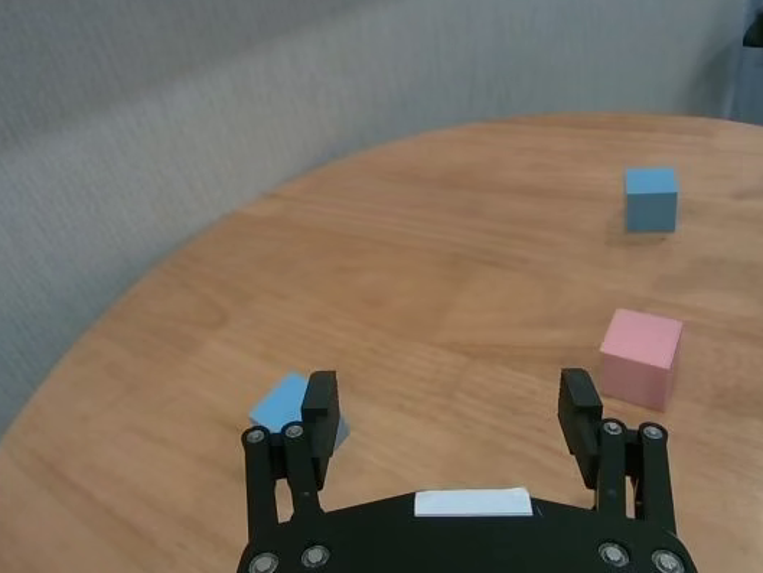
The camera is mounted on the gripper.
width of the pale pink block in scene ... 3.1 cm.
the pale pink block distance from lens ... 25.2 cm.
